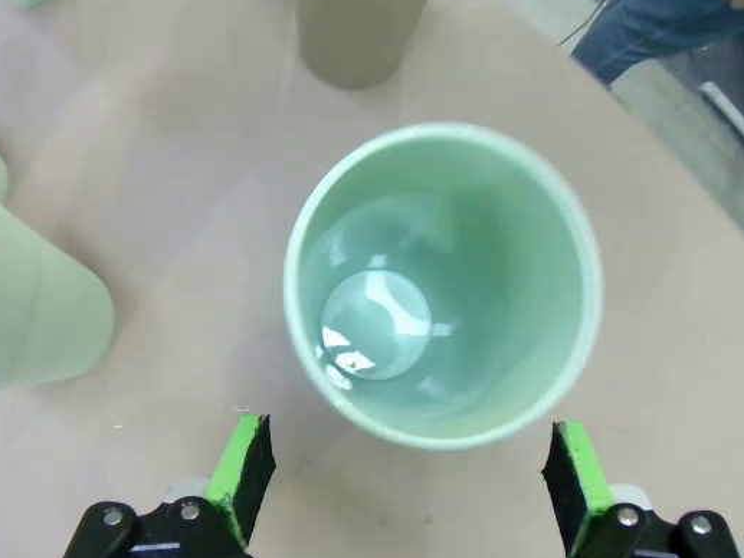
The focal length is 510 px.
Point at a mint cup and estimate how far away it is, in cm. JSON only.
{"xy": [469, 227], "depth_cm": 19.3}
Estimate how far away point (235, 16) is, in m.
0.308
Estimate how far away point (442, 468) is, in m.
0.281
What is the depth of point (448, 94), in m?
0.318
